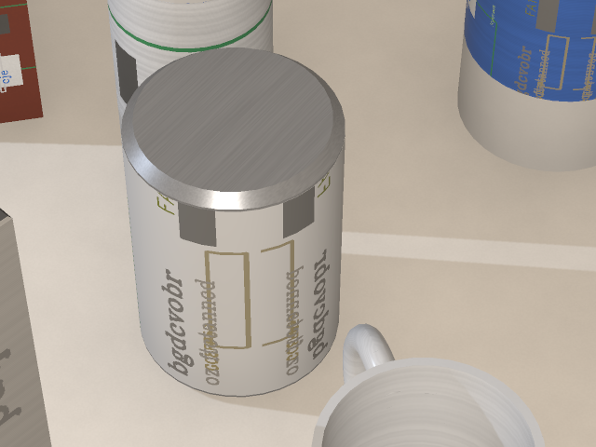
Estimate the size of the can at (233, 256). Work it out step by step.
Physical size: about 12.6 cm
Edges: (233, 47), (233, 396)
Size in the image = 396 - 47 = 349 px
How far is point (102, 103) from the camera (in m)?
0.767
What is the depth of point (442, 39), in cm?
79.3
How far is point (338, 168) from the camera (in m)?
0.609
